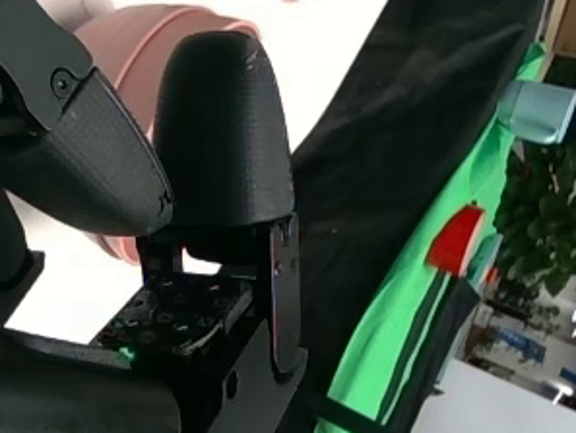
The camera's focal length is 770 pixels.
Where along the depth axis is the spot at pixel 144,82, counting from the camera? Answer: roughly 12.5 inches
How far does the spot at pixel 567,183 lie from the point of view of this shot? Answer: roughly 127.4 inches
Need to know if the spot at pixel 72,313 is further from the camera than the spot at pixel 516,59. Answer: no
Which is the closer of the two, the spot at pixel 319,39 or the spot at pixel 410,305? Answer: the spot at pixel 319,39
Does the spot at pixel 443,416 fall at a range of less than 36 inches from the camera? Answer: no
How far from the spot at pixel 72,313 is the spot at pixel 410,305? Answer: roughly 24.1 inches
